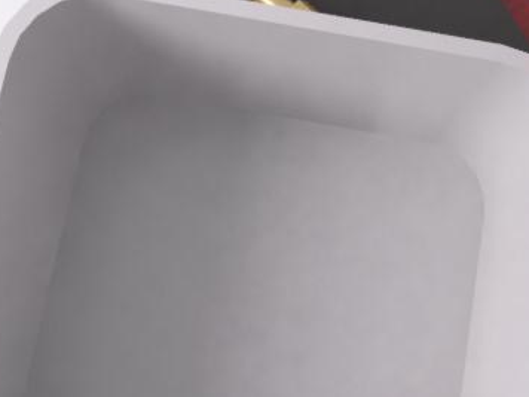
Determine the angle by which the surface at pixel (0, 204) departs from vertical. approximately 0 deg
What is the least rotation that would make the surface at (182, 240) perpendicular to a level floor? approximately 90 deg
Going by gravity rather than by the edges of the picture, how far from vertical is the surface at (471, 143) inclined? approximately 0 deg
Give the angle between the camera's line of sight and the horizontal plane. approximately 78 deg
